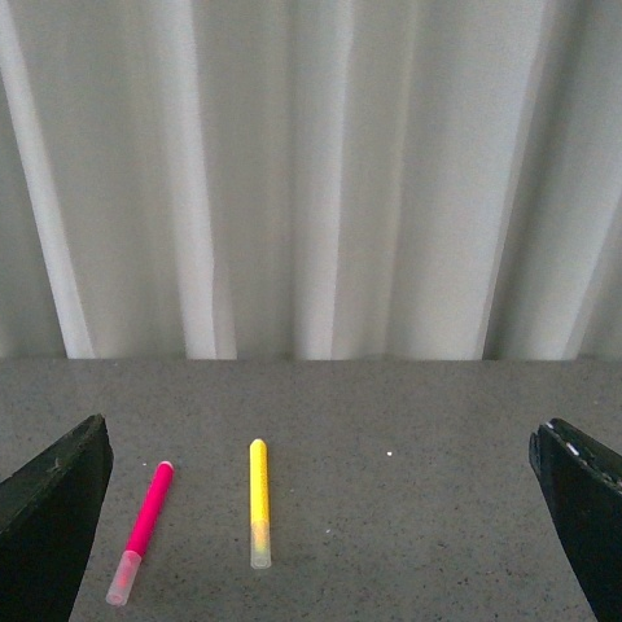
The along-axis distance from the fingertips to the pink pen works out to 0.200m.
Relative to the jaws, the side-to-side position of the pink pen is 0.110m left.
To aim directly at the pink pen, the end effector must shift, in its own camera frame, down.
